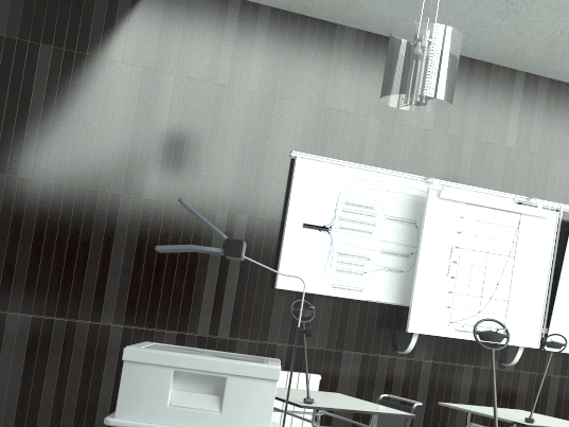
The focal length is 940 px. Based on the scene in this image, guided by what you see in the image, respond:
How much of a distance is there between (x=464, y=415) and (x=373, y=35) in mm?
3008

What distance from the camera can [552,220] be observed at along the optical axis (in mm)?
7456

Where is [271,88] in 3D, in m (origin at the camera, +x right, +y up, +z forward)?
(-0.09, 0.89, 6.79)

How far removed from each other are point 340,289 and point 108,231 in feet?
5.80

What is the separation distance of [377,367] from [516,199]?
69.9 inches

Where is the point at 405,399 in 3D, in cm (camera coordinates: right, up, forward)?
(72, -111, 556)

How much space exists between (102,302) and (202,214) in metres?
0.93

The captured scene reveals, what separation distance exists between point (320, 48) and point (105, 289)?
2373 mm

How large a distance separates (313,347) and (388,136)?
1.68m

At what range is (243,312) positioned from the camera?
6.60m

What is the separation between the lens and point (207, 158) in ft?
21.5

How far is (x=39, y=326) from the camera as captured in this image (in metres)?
6.02

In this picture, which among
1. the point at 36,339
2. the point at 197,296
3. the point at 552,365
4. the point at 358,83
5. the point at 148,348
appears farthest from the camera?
the point at 552,365

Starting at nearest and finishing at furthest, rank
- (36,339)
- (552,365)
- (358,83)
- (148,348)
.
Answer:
(148,348)
(36,339)
(358,83)
(552,365)

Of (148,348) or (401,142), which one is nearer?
(148,348)

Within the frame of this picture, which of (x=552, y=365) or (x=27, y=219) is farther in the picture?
(x=552, y=365)

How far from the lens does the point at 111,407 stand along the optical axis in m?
6.20

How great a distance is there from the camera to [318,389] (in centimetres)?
683

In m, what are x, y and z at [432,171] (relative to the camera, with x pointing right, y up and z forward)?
(1.13, 0.32, 7.30)

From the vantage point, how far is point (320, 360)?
6841 mm

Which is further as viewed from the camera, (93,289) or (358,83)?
(358,83)

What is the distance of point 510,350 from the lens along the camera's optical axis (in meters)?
7.53

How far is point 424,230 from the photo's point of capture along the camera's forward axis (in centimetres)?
697
